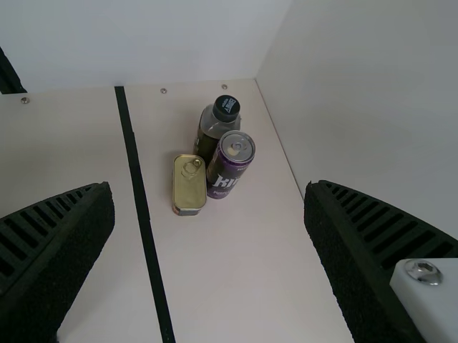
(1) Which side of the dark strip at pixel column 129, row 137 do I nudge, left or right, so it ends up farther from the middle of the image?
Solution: right
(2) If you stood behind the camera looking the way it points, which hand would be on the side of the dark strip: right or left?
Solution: left
